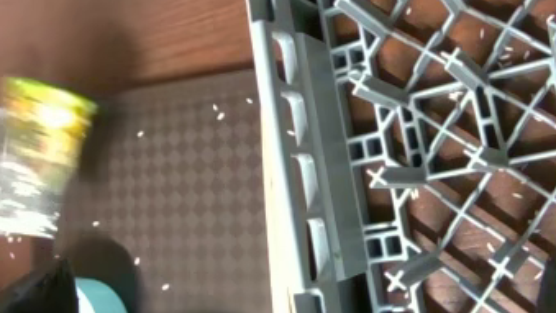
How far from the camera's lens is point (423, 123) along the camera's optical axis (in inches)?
13.76

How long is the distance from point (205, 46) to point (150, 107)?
77 mm

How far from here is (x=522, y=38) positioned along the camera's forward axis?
315mm

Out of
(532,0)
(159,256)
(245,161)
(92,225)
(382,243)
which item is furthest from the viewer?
(92,225)

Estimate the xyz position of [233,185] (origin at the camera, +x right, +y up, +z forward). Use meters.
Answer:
(-0.035, -0.023, 0.437)

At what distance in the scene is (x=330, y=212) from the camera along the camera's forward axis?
337mm

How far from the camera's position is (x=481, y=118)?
1.071ft

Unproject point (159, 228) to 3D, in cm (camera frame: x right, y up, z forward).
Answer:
(-10.1, -6.1, 47.4)

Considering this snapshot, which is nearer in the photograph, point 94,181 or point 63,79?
point 94,181

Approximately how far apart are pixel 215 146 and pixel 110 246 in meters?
0.144

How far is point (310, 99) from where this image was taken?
1.132ft

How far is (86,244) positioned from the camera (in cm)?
51.9

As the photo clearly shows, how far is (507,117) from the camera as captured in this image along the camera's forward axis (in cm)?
32.3

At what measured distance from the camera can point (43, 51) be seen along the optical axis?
1.879 ft

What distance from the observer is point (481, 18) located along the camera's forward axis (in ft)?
1.087

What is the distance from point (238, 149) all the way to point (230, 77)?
61 millimetres

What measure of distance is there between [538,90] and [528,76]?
0.011m

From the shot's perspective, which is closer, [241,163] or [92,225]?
[241,163]

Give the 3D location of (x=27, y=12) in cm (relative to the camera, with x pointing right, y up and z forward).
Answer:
(-27.5, 16.0, 59.0)

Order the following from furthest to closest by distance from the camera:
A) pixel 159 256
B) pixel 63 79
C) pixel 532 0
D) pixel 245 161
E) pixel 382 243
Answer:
pixel 63 79 → pixel 159 256 → pixel 245 161 → pixel 382 243 → pixel 532 0

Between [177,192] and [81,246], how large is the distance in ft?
0.414

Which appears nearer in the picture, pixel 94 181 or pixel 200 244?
pixel 200 244

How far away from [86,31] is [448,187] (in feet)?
1.284
